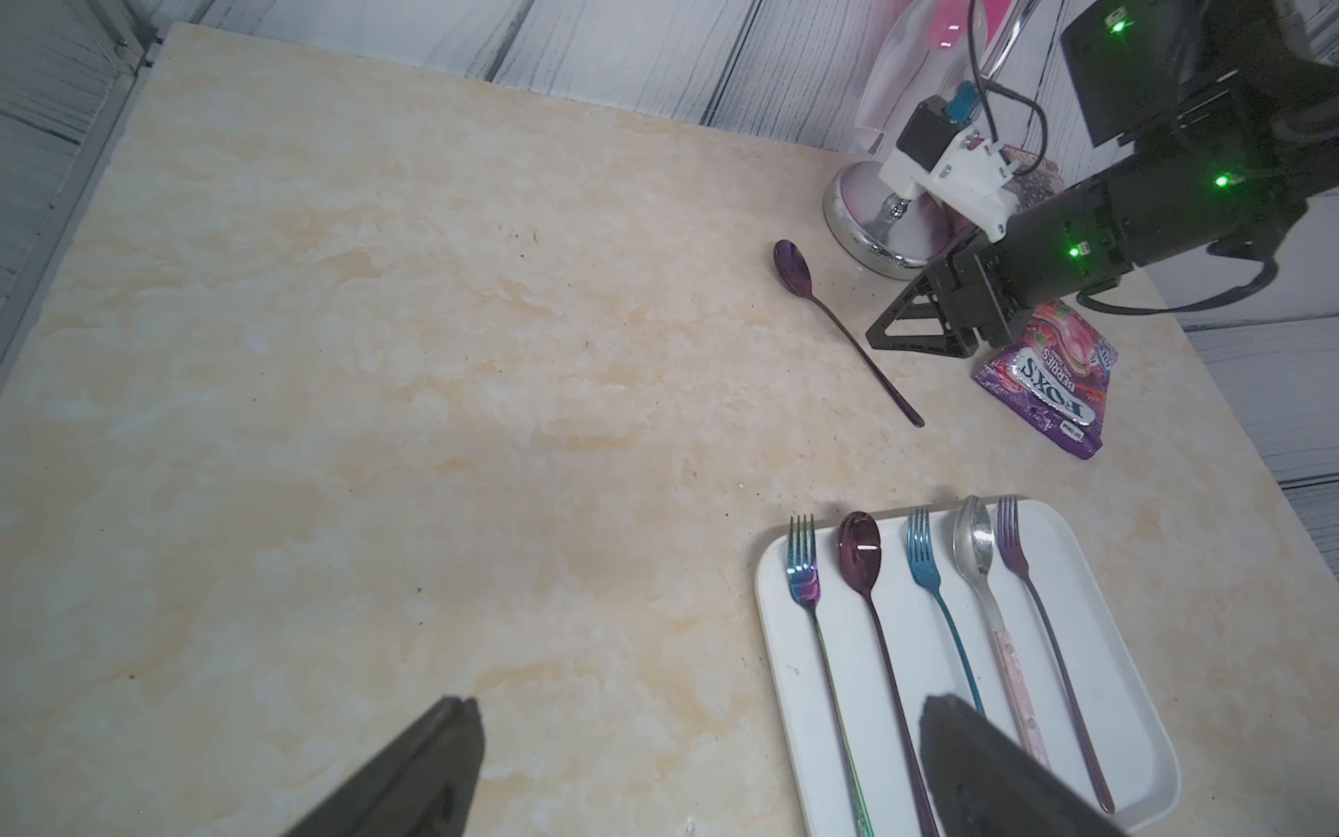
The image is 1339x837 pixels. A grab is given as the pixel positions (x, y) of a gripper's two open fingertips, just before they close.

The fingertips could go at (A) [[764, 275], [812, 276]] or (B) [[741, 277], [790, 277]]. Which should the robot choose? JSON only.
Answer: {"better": "A", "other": "finger_hits_object"}

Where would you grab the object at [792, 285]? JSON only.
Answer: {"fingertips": [[757, 278], [818, 272]]}

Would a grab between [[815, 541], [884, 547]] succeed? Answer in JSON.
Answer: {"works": true}

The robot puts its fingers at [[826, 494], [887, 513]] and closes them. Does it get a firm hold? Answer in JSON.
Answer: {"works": false, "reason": "misses"}

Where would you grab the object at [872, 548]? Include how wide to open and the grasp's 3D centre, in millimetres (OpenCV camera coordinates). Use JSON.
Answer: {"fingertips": [[808, 541], [894, 568]], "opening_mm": 69, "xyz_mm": [124, 83, 335]}

